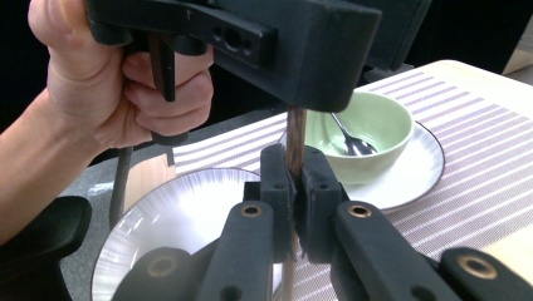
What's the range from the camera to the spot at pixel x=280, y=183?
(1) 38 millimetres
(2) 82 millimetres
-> 2
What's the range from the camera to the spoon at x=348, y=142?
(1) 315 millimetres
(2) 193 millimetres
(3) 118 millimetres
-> 1
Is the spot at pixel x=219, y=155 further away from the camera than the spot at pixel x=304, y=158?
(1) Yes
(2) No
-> 1
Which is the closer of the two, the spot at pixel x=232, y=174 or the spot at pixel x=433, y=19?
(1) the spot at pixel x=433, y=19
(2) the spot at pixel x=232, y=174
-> 2
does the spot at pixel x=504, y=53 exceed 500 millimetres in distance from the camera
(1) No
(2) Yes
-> 2
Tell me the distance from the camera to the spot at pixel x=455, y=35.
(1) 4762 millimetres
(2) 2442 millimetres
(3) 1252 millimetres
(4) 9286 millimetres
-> 3
